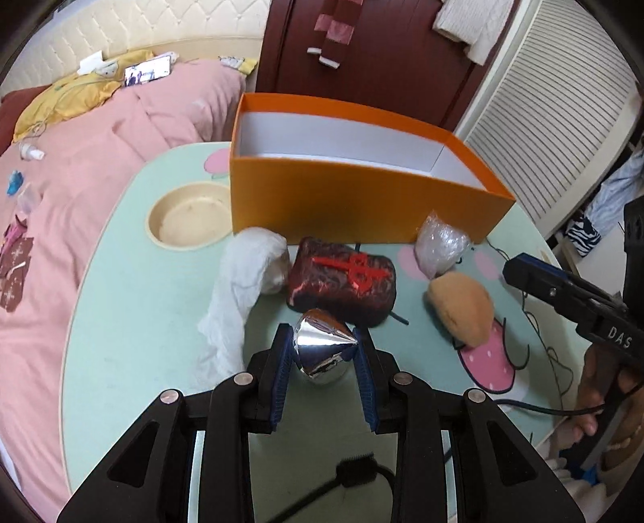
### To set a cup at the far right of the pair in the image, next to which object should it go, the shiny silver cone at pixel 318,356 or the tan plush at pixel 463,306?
the tan plush

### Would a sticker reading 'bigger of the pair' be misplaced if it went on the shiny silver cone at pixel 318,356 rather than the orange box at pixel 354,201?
yes

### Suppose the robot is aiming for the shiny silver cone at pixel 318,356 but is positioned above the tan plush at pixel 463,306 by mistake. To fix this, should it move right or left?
left

